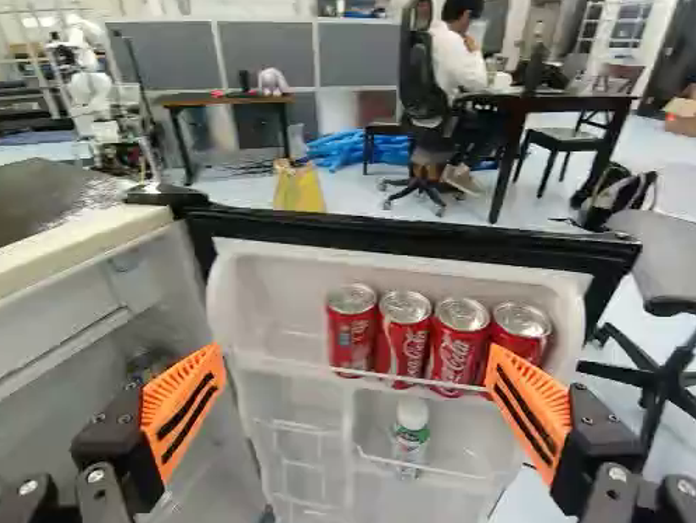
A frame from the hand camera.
range to the point at (635, 9)	19.3 ft
dist the point at (688, 129) to the point at (635, 9)	9.2 ft
viewer distance to the point at (167, 407)	0.4 ft
the point at (255, 90) camera distance	10.1 ft
camera range to the point at (205, 275)	1.4 ft
the point at (688, 129) depth from viewpoint	15.5 ft
